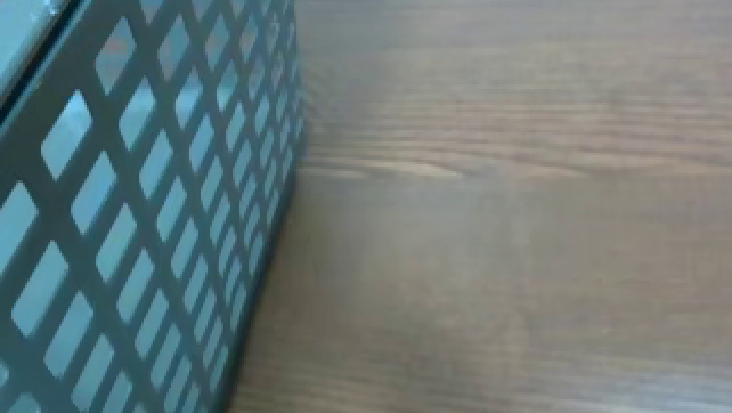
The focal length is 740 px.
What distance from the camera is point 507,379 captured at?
39.7 cm

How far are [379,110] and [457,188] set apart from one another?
0.097 metres

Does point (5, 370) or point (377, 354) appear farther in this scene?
point (377, 354)

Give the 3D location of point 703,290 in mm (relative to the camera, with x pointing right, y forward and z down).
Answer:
(177, 424, 46)

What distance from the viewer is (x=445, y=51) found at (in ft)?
1.946

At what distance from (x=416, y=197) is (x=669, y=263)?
14.9 cm

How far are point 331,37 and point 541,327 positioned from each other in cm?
31.8

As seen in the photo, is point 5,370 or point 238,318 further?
point 238,318

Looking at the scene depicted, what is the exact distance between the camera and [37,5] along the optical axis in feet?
0.506

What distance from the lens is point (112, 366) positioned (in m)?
0.232

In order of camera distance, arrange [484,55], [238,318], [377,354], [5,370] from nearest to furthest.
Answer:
[5,370] < [238,318] < [377,354] < [484,55]

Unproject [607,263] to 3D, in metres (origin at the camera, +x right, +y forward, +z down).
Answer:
(0.133, 0.441, 0.033)

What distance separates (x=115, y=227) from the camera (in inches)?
9.52

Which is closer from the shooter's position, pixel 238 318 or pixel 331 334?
pixel 238 318

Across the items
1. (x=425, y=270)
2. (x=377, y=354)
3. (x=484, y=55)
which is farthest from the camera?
(x=484, y=55)

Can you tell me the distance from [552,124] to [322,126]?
157 mm

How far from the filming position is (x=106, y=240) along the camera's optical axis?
0.239 m

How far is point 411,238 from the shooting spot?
46.9 centimetres

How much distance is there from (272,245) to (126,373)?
212 millimetres

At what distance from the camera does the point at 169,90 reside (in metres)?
0.254

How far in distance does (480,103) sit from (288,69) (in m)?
0.168

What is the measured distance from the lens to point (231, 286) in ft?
1.185

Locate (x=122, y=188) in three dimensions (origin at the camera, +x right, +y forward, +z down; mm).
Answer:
(-78, 228, -6)
